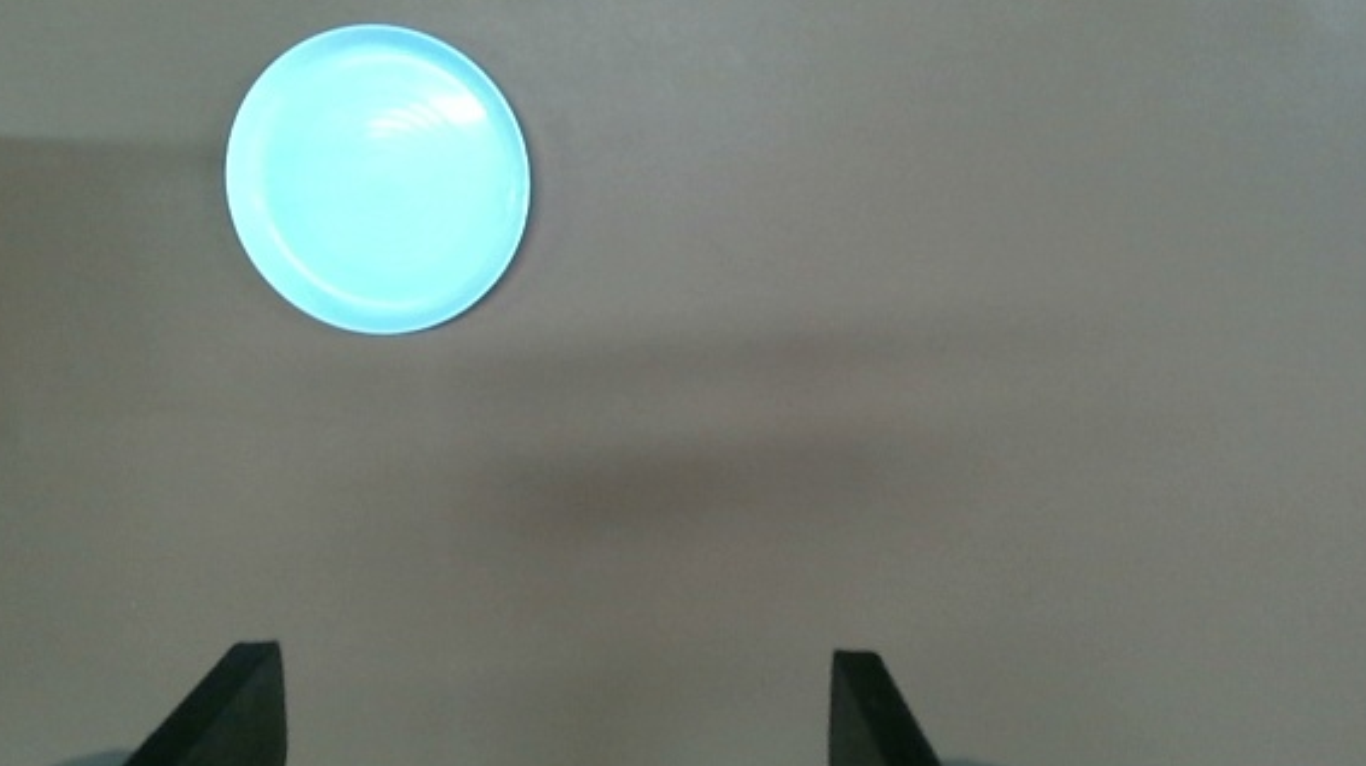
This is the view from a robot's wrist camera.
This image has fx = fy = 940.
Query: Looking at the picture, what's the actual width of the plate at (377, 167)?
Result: 0.185 metres
